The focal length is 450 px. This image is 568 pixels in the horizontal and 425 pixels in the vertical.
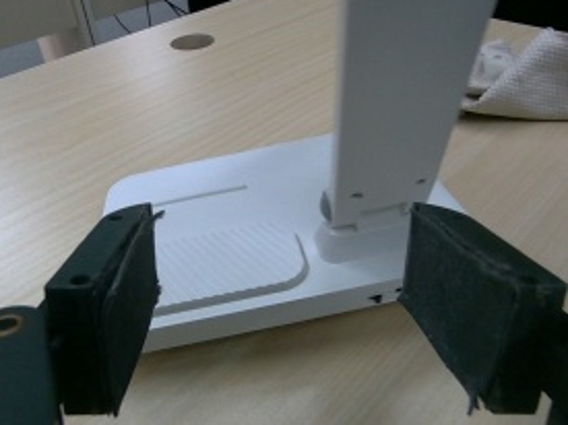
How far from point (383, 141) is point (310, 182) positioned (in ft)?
0.281

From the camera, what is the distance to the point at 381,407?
18.0 centimetres

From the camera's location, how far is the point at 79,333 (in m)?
0.067

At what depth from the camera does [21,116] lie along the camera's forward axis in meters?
0.368

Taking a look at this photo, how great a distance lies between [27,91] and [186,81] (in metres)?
0.153

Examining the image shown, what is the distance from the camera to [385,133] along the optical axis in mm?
161

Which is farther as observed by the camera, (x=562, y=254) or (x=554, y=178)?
(x=554, y=178)

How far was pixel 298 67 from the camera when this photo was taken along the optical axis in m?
0.429

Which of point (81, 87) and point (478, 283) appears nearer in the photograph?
point (478, 283)

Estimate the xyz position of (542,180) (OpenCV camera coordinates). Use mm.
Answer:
(159, -20, 290)

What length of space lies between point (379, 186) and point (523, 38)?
0.382 meters

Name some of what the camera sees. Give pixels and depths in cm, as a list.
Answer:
- cloth (544,83): 32.3 cm

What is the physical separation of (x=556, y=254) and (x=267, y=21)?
415 mm

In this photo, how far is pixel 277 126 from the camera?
345 millimetres

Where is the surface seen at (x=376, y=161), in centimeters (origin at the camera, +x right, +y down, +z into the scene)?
(3.4, -1.9, 17.1)

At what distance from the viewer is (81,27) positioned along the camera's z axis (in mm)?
1521

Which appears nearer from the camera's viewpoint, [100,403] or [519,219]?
[100,403]

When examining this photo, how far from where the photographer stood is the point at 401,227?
0.202 meters
